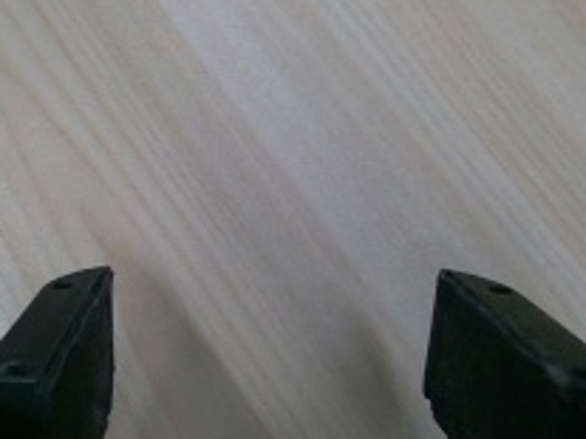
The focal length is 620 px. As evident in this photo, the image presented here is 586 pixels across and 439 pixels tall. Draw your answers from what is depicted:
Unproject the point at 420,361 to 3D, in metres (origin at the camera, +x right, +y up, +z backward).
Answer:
(0.025, -0.028, -0.124)

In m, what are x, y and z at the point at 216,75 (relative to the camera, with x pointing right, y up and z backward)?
(-0.017, 0.031, -0.136)

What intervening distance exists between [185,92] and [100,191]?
0.094ft

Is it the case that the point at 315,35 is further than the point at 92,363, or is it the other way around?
the point at 315,35

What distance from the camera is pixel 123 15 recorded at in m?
0.137

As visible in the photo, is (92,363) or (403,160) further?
(403,160)

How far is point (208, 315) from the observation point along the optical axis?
4.76 inches

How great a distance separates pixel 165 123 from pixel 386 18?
0.181ft

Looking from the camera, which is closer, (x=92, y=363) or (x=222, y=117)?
(x=92, y=363)

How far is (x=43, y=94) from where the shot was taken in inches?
5.11

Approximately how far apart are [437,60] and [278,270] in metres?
0.059

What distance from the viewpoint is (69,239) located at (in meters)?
0.122

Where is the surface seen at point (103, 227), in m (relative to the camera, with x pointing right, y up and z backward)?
(-0.039, -0.002, -0.123)

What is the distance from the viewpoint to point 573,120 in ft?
0.470

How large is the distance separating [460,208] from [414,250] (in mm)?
14

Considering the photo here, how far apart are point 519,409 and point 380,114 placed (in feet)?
0.254

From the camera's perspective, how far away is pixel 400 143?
0.137 metres

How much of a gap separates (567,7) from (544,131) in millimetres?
31

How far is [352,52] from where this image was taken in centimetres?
14.1

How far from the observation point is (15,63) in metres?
0.131

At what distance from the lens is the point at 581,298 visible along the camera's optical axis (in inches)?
5.21
